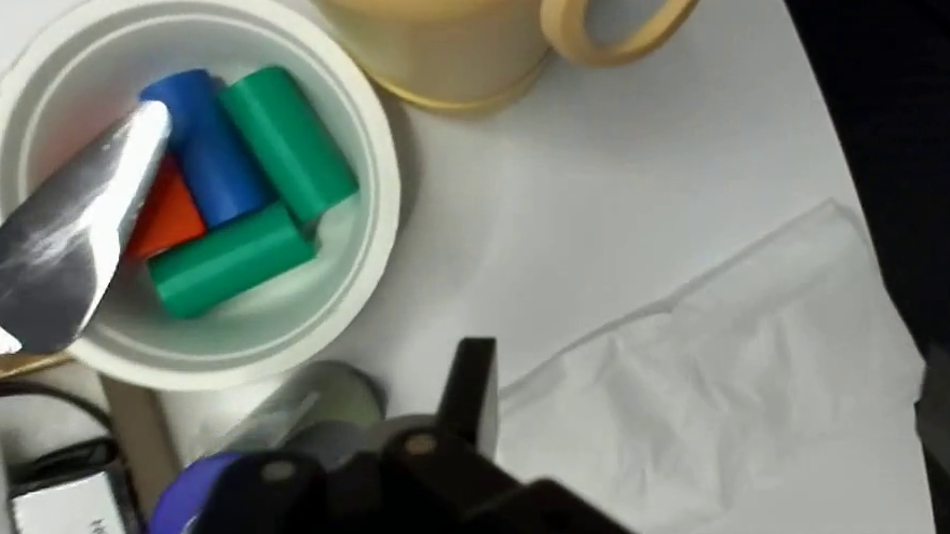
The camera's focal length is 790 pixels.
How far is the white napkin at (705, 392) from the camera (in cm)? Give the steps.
Actual size ~ 10.6 cm
Endpoints: (656, 304), (759, 487)
Size in the image = sqrt((759 - 656)**2 + (487 - 304)**2) = 210 px
Distance = focal length * actual size / size in the image = 790 * 10.6 / 210 = 39.9 cm
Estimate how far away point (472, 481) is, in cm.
10.6
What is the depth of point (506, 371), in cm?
37.8
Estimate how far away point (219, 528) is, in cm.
9.6
